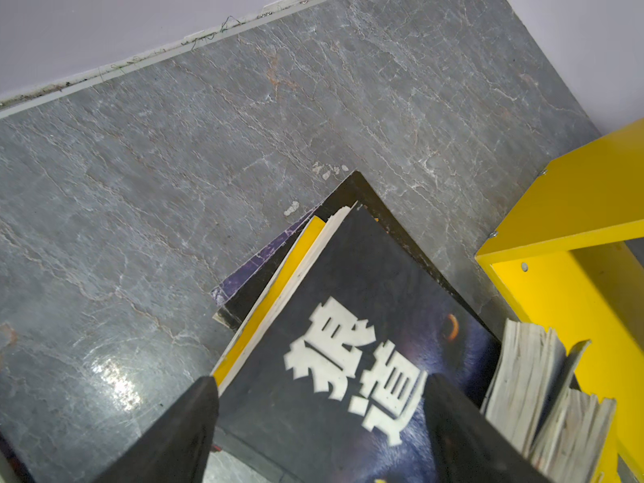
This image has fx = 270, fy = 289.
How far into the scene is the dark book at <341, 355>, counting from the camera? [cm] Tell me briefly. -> I'd estimate 17 cm.
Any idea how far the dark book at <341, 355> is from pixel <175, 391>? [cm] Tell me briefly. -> 12 cm
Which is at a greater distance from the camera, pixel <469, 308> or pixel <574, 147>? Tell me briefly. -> Pixel <574, 147> is deeper.
